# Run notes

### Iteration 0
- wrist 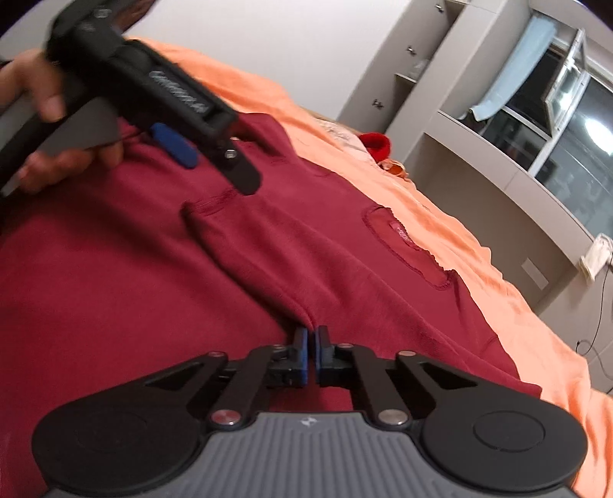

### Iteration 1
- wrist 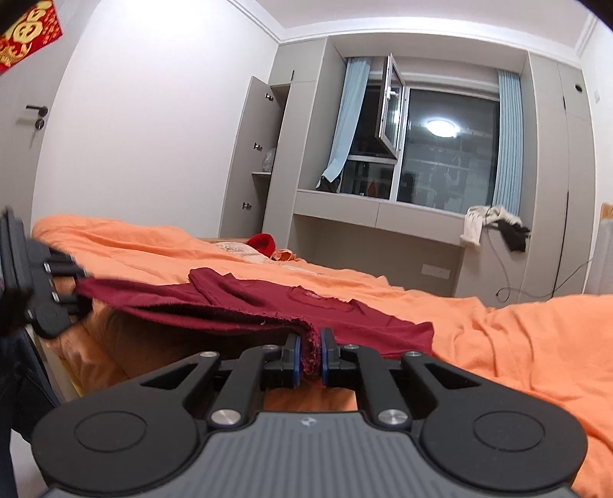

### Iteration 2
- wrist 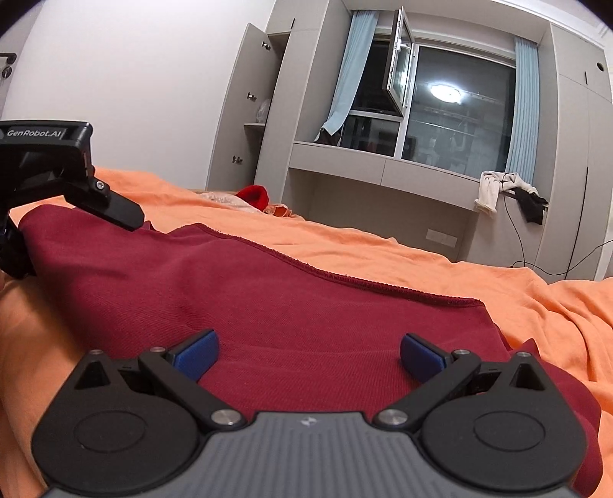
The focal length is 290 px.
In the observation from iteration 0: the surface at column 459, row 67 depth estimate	1400 mm
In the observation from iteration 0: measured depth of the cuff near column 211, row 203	217 mm
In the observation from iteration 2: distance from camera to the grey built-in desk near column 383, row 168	1732 mm
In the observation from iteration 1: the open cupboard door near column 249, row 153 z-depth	2411 mm
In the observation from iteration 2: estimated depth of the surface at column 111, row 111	1137 mm
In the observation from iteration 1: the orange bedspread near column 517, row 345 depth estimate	414 mm
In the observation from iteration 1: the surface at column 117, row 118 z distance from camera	1272 mm
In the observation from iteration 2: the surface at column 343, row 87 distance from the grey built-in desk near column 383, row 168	984 mm
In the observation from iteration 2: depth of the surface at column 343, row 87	2071 mm
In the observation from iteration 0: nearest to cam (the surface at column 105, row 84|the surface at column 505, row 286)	the surface at column 105, row 84
